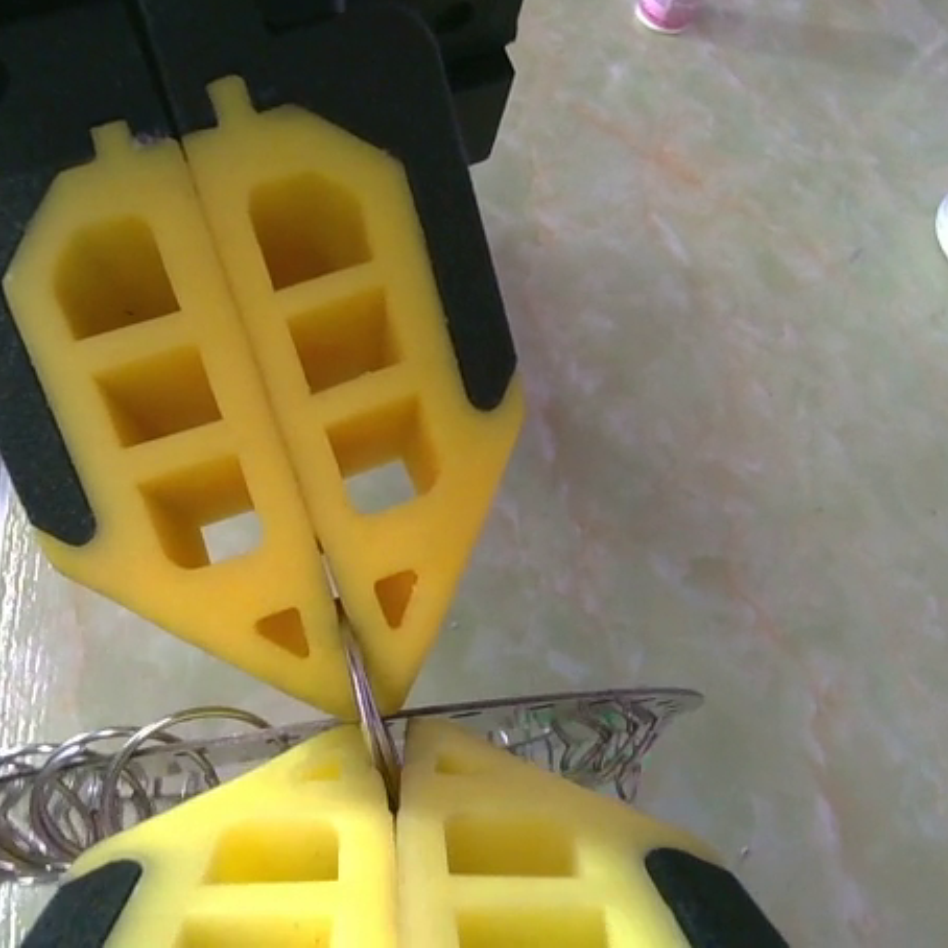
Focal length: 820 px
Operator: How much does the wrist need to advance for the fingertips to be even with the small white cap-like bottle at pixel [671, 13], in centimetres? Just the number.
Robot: 40.1
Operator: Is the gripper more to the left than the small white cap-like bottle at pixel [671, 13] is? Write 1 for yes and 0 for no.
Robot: 1
